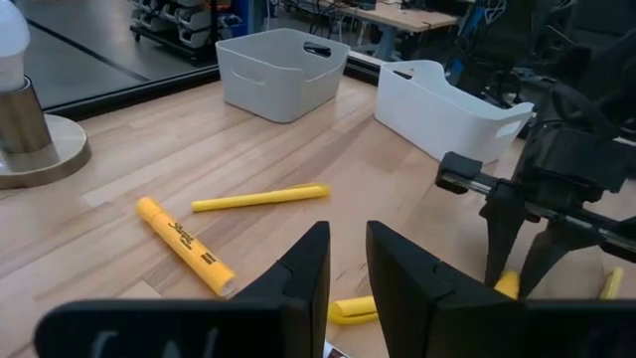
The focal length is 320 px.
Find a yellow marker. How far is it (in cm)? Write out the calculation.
Location: (312, 190)
Edges: (191, 205), (329, 188)
Size in pixels = sqrt((329 - 191)^2 + (205 - 188)^2) = 139 px
True size: about 13.6 cm
Depth = focal length * true size / size in pixels = 320 * 13.6 / 139 = 31.3 cm
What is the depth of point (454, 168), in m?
0.29
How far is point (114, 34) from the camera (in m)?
3.33
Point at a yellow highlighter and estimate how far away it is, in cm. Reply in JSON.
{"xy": [354, 311], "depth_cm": 23.0}
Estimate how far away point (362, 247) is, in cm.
29.5
